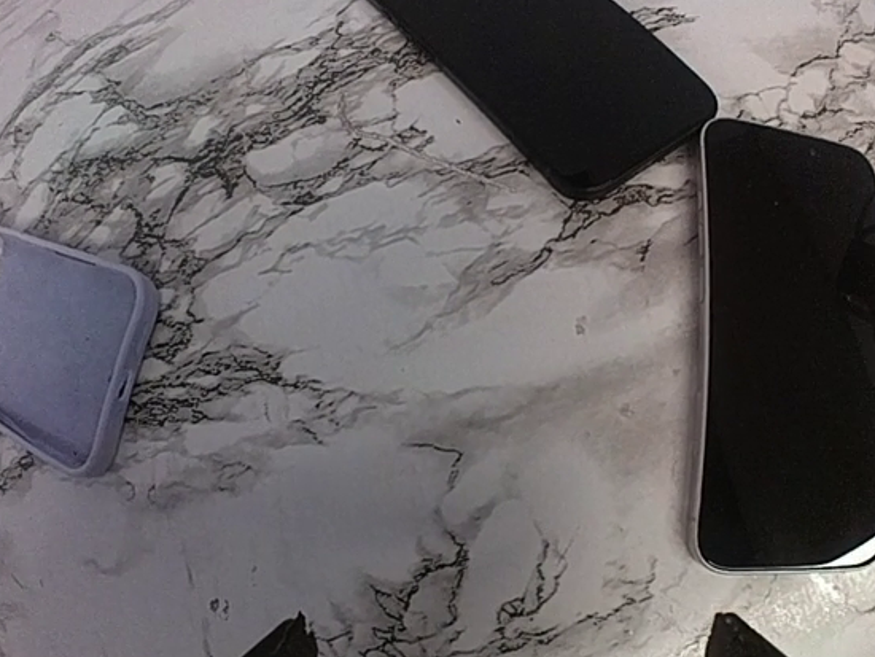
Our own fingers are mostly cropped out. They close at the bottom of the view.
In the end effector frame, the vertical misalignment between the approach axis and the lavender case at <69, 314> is 4.2cm up.
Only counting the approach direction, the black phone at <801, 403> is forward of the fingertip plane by 6.6cm.
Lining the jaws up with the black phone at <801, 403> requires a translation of 8.8cm right and 1.8cm up.
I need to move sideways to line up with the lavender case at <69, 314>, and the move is 16.7cm left.
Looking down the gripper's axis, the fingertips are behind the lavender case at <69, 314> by 9.0cm.
